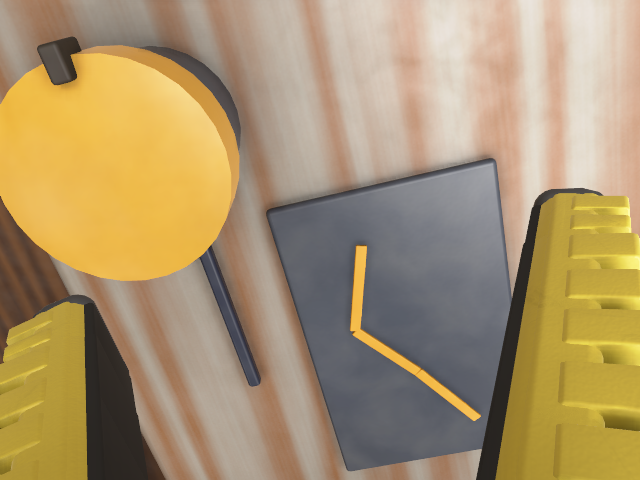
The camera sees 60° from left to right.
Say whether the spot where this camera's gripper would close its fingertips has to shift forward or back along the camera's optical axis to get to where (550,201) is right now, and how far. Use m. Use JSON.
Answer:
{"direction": "back", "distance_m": 0.018}

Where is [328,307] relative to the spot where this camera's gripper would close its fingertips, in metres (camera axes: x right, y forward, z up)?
(0.008, 0.275, -0.037)

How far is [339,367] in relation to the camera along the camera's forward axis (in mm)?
439

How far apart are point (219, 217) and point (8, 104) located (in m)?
0.112

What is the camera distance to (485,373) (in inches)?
17.37

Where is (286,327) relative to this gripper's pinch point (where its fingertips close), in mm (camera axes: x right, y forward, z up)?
(-25, 293, -55)

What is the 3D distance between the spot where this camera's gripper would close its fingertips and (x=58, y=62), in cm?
18.1

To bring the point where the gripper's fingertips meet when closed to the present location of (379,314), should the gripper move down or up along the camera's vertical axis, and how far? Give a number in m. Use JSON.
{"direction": "down", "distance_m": 0.043}

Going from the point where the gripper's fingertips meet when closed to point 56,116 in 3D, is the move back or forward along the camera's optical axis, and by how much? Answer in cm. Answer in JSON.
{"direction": "forward", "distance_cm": 12.2}

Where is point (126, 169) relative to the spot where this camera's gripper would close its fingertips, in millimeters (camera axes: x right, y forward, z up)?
(-94, 134, 48)

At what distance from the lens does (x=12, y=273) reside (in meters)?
1.269

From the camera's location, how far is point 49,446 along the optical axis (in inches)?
3.48

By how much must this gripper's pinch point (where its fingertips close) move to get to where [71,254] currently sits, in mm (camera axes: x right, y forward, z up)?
(-132, 156, 6)

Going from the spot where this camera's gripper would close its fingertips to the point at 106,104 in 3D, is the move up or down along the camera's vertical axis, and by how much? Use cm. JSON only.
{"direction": "up", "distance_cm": 7.7}

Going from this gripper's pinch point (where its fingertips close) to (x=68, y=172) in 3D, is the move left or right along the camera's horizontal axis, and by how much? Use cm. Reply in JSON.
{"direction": "left", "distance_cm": 12.3}

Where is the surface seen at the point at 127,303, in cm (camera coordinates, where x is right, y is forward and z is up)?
(-14.7, 42.3, -4.9)

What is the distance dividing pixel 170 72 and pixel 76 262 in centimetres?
11.5

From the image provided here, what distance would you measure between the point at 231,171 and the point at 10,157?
0.108 metres

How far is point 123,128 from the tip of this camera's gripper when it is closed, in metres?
0.169

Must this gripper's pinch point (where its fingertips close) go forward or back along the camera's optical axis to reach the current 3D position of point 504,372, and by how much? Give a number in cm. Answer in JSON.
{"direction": "back", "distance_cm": 5.9}
